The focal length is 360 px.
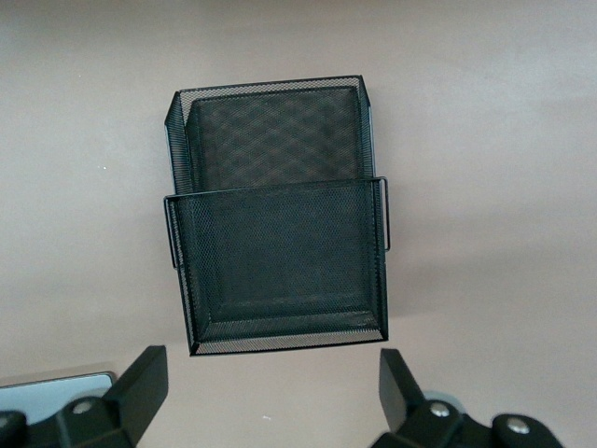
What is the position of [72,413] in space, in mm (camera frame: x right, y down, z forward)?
(-65, 54, 102)

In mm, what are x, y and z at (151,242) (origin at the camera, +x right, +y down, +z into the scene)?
(-238, 27, 574)

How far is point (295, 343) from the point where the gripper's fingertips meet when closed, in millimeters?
293

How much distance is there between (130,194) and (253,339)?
0.988 ft

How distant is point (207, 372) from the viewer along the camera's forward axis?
0.609 m

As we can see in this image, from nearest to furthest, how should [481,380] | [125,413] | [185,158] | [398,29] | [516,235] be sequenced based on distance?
[125,413], [185,158], [398,29], [516,235], [481,380]

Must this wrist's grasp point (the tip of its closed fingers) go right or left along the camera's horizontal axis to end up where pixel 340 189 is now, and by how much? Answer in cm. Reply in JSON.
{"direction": "right", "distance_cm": 6.3}

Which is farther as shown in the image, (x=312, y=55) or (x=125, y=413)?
(x=312, y=55)

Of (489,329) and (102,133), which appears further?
(489,329)

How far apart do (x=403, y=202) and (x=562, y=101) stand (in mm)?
279

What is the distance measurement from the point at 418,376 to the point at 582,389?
28.4 centimetres

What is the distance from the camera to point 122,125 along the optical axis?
1.789ft

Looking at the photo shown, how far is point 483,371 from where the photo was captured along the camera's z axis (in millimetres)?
609

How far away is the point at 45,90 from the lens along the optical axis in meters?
0.537

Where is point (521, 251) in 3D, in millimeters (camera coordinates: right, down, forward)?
(355, 42, 576)

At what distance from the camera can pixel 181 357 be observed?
605 millimetres

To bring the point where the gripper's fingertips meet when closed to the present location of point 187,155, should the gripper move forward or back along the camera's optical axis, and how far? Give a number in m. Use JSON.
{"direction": "forward", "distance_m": 0.324}

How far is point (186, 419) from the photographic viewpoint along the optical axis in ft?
2.046

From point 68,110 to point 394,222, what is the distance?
0.527 m

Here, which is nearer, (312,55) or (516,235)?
(312,55)

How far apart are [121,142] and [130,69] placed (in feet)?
0.354

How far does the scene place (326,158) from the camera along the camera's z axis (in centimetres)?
55.1

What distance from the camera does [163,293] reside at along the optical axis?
0.587m

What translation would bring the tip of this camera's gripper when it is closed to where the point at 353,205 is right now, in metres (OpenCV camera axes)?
(0.087, -0.089, 0.366)

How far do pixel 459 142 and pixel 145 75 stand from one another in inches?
19.01

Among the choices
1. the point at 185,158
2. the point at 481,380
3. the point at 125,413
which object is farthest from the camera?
the point at 481,380

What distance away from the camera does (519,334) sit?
0.598 meters
